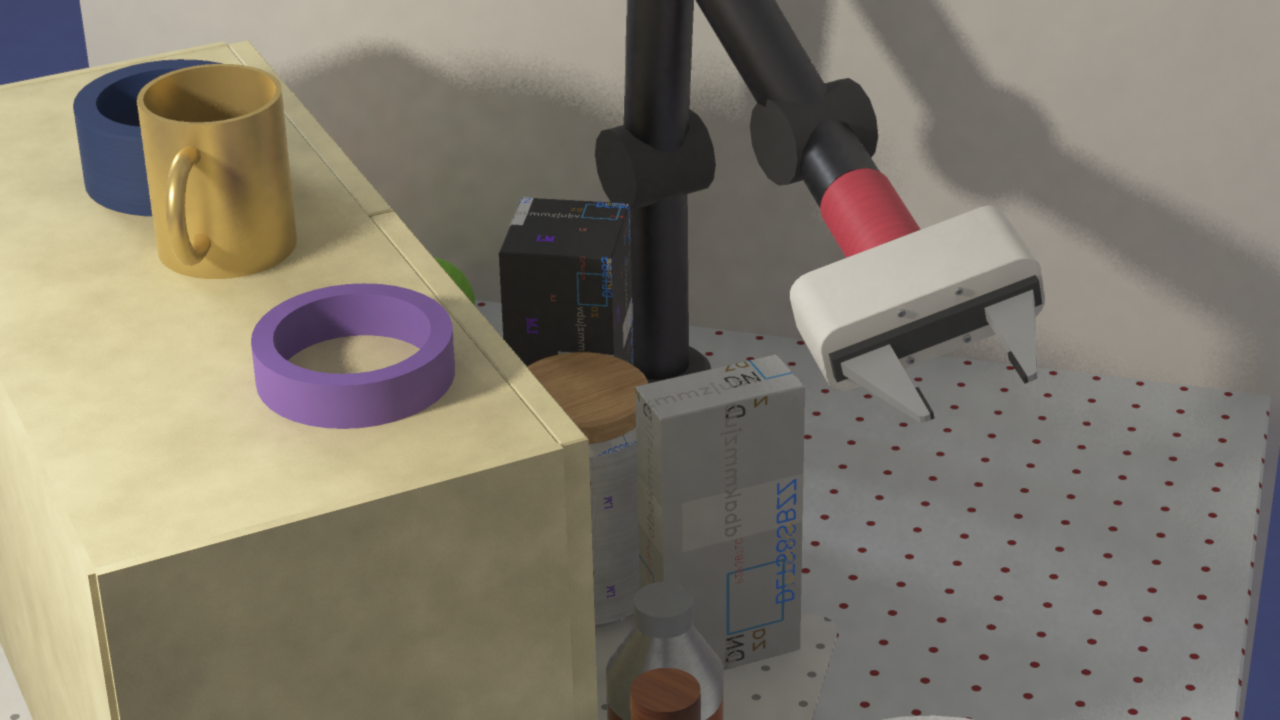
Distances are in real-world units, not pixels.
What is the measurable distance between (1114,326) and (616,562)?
43.6cm

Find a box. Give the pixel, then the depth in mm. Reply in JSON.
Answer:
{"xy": [726, 502], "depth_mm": 1391}

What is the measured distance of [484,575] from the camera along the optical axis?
1182mm

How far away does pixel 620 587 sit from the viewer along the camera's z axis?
1474mm

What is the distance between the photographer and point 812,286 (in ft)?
4.575

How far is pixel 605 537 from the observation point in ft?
4.760

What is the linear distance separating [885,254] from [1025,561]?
0.825 feet

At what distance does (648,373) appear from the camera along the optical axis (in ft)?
5.455

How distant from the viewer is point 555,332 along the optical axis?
4.893 ft

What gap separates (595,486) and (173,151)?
316 millimetres

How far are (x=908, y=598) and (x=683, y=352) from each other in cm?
25.0

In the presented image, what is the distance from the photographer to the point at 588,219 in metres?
1.501

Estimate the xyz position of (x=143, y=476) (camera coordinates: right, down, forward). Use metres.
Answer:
(-0.228, 0.053, 1.154)

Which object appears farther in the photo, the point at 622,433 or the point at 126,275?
the point at 622,433

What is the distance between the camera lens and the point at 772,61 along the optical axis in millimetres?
1497

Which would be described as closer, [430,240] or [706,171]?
[706,171]

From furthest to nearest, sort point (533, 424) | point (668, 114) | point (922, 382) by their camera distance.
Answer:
point (922, 382) > point (668, 114) > point (533, 424)

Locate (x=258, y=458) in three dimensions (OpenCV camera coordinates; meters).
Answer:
(-0.177, 0.046, 1.165)
